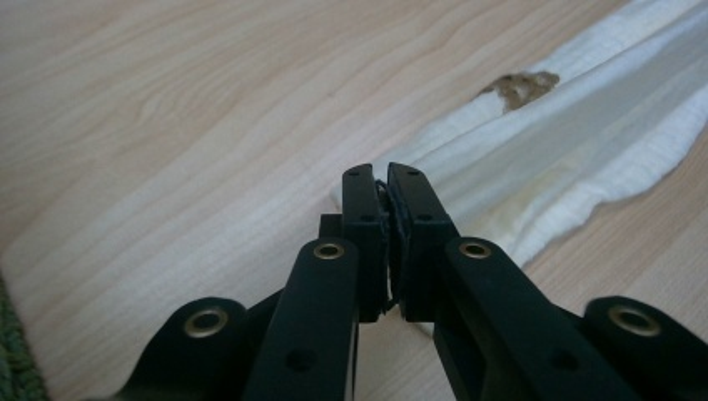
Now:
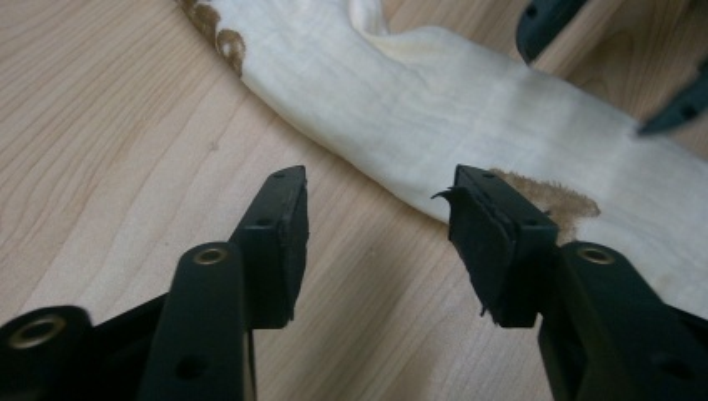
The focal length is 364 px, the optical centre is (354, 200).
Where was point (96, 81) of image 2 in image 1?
[261, 32]
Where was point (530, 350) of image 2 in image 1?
hidden
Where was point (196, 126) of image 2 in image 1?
[322, 77]
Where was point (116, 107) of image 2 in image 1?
[269, 52]
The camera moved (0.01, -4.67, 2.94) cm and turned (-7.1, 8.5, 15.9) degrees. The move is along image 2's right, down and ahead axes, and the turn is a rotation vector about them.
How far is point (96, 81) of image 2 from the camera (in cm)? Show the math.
In image 1: (261, 32)
Lens distortion: small
With the camera's turn undone = (261, 32) rotated by (7.1, -8.5, -15.9) degrees = (137, 6)
Shift in y = 6 - 81 = -75 px
Pixels from centre = 6 - 200 = -194 px
Depth = (focal length * move down - pixels from centre * move ahead) / shift = (364 * (-4.67) - (-194) * 2.94) / (-75) = (-1699.88 - (-570.36)) / (-75) = -1129.52 / (-75) = 15.1 cm
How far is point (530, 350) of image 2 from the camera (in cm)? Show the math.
In image 1: hidden, so can't triangulate
Estimated depth ≈ 12.3 cm
